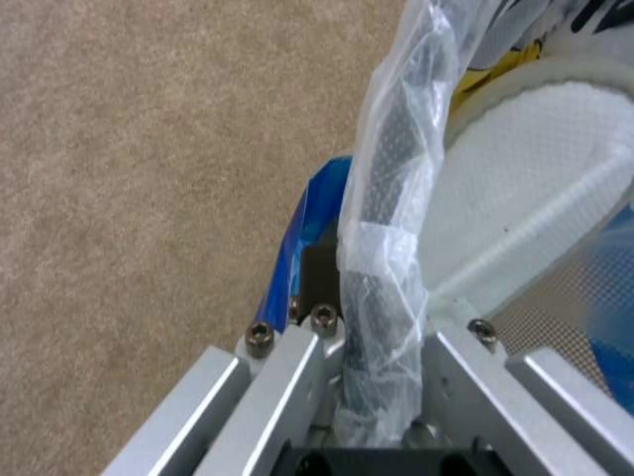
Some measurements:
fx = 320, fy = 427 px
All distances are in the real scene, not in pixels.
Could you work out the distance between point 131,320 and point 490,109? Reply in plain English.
The distance is about 0.356 m.
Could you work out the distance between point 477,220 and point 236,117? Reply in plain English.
The distance is about 0.341 m.
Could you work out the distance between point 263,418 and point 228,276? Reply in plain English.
The distance is about 0.322 m.
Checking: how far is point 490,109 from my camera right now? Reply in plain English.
Around 0.153 m.
